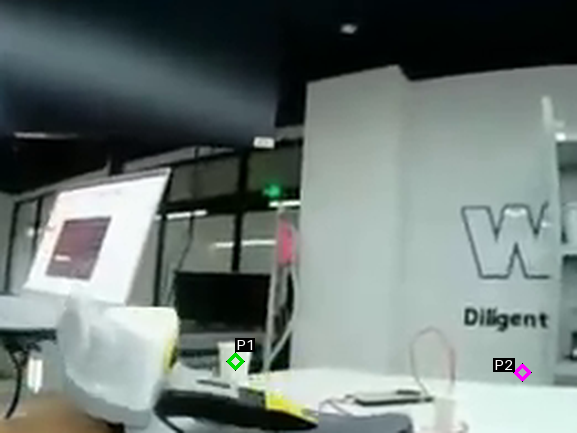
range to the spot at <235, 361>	3.0 feet.
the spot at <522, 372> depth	7.8 feet.
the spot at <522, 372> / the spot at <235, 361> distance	7.1 feet.
